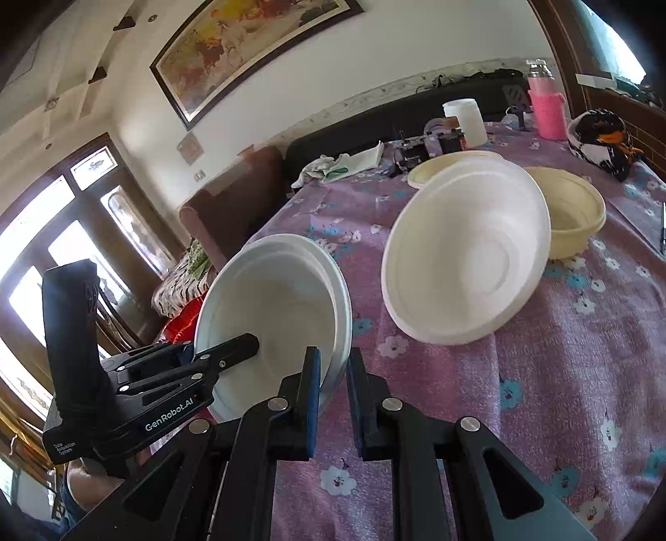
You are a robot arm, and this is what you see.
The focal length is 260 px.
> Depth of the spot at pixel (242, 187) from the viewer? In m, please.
1.538 m
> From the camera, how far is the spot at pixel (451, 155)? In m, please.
0.335 m
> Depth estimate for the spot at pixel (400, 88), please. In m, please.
1.281 m
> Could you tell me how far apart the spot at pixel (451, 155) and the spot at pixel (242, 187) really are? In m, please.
1.498 m
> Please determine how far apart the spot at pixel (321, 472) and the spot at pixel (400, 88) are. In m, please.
1.918 m
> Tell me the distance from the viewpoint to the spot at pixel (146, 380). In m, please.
0.119 m
